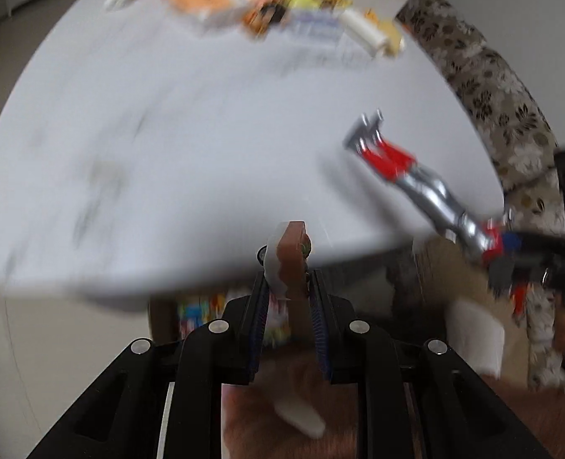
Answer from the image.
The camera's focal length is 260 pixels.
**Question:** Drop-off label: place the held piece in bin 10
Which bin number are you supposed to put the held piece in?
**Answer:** Bin 10

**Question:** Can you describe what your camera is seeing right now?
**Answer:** My black gripper holds a small brown-and-white object in front of a white marble-look table, with a silver-and-red tool on the right and some blurry colorful items at the far edge.

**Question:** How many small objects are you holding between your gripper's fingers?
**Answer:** One

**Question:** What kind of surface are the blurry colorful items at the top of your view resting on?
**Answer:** A white marble-look tabletop

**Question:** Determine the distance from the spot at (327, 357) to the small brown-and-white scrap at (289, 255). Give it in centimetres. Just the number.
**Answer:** 4.6

